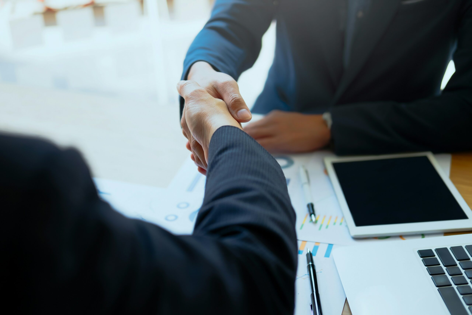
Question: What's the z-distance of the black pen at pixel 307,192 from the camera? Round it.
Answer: About 75 centimeters from the camera.

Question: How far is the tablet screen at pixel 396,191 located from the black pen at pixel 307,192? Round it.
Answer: 14 centimeters

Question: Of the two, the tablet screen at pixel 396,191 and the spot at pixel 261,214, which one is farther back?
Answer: The tablet screen at pixel 396,191 is the more distant one.

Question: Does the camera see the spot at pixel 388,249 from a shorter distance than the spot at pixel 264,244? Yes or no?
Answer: no

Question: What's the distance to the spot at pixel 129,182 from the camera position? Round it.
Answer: Looks like 83 centimeters.

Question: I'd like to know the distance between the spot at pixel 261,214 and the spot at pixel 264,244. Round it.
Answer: Looks like 3 centimeters.

